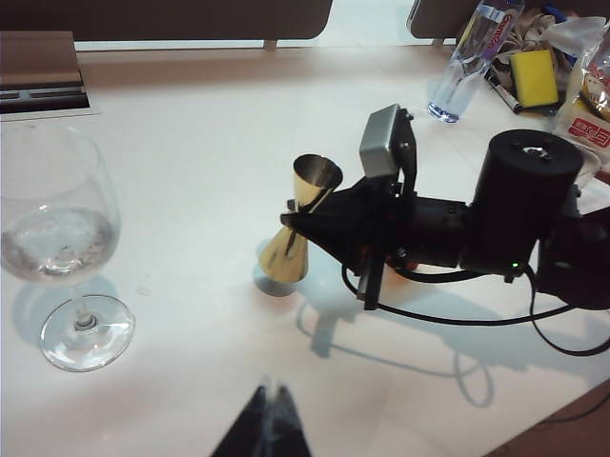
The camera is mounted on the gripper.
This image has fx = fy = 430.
Euclidean distance, fingertips → the jigger near <286, 249> in cm? Roughly is fine.
32 centimetres
